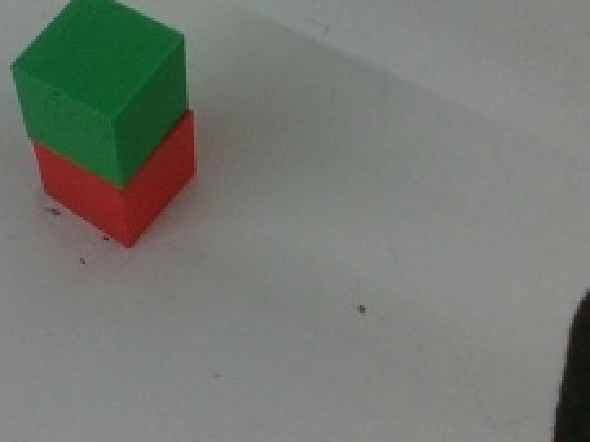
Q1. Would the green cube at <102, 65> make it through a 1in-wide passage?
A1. no

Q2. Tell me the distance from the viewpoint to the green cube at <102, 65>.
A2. It's 46.0cm away.

